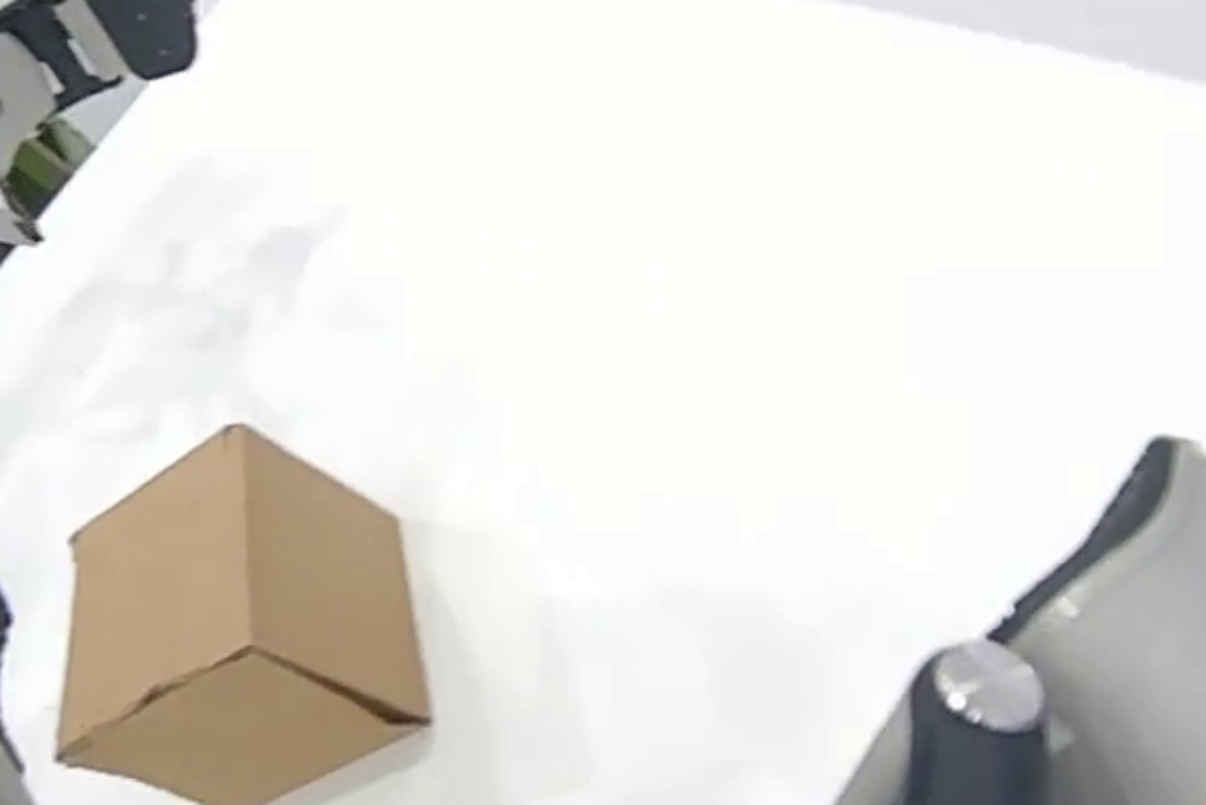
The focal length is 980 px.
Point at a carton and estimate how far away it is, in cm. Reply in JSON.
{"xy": [242, 621], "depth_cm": 26.6}
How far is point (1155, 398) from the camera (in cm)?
22.7
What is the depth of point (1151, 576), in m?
0.080
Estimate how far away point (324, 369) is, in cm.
43.1
